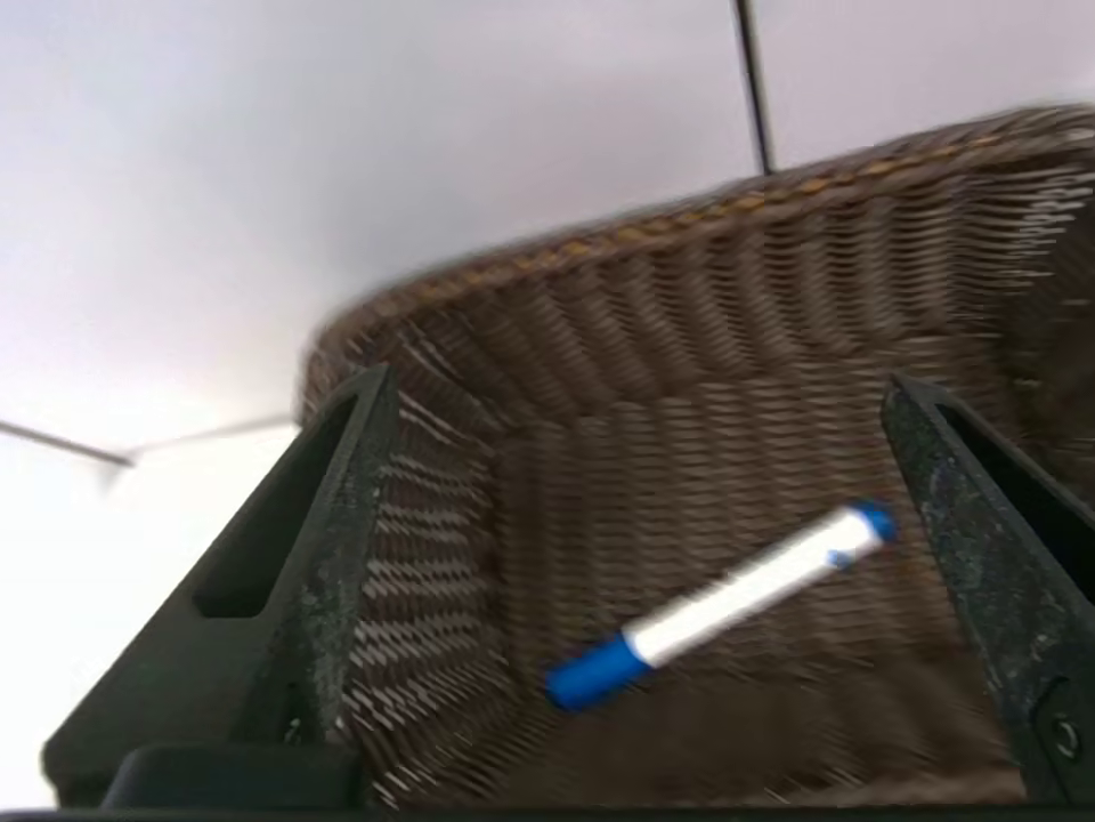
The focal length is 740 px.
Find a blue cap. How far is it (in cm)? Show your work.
Pixel: (599, 674)
Opposite edges: (550, 698), (634, 654)
Size in pixels = sqrt((634 - 550)^2 + (698 - 654)^2) = 95 px
Real size ≈ 4.0 cm
Distance = focal length * real size / size in pixels = 740 * 4.0 / 95 = 31.2 cm
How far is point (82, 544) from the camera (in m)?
0.427
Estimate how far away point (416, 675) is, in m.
0.280
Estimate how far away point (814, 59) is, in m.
0.221
